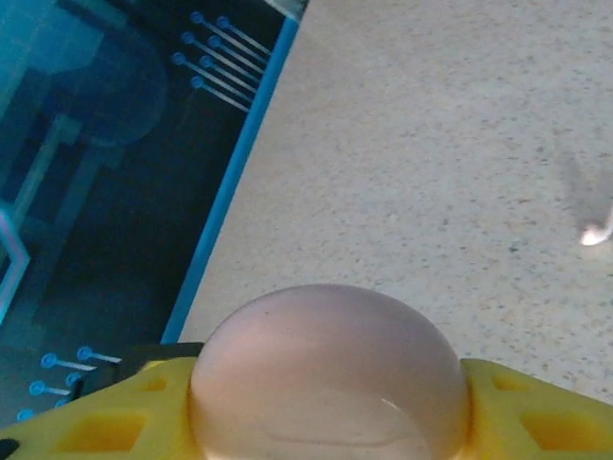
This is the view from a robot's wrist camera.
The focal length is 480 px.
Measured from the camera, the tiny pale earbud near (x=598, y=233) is 27cm away.
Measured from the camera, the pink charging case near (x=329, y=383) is 7cm away.
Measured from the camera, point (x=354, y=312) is 8cm away.
